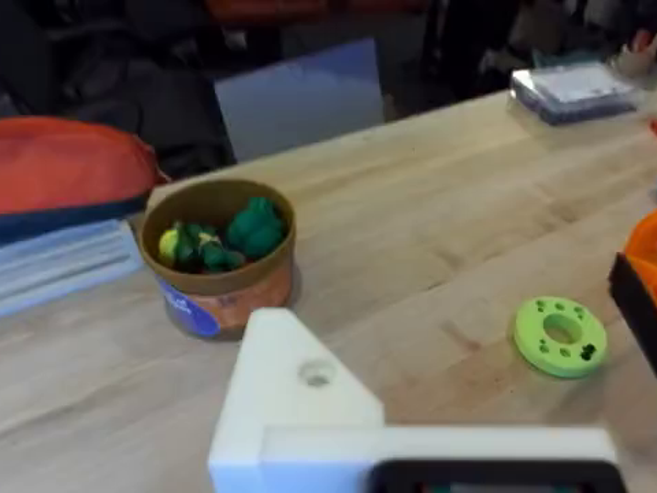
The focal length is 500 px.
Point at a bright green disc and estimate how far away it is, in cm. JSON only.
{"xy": [559, 334], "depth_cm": 50.6}
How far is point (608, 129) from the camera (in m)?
0.824
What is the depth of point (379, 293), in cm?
53.9
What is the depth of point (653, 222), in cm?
54.4
